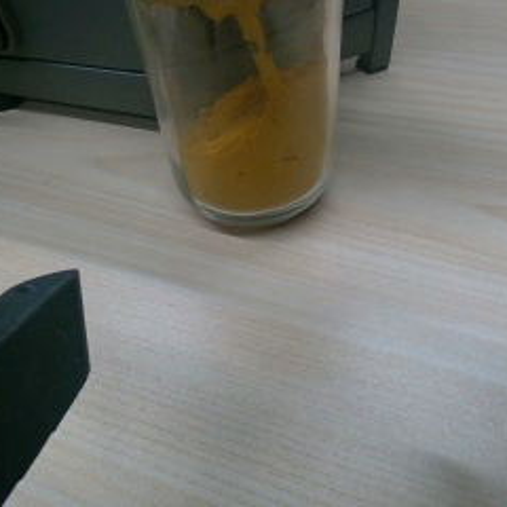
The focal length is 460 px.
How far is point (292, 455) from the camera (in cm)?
11.2
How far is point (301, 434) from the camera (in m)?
0.115
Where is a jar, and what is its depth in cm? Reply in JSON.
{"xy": [239, 55], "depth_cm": 11.9}
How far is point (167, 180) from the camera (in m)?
0.186
